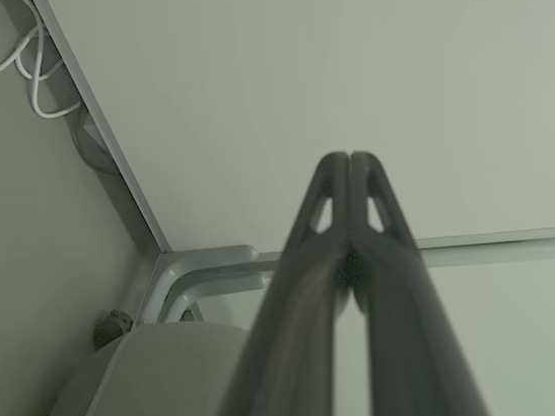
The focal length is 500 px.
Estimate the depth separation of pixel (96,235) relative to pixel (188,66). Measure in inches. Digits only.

7.8

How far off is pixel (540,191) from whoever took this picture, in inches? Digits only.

31.0

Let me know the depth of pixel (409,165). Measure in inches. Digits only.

31.2

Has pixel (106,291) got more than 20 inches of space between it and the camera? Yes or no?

yes

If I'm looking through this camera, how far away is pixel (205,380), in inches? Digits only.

27.1

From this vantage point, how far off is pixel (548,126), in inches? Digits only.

27.7

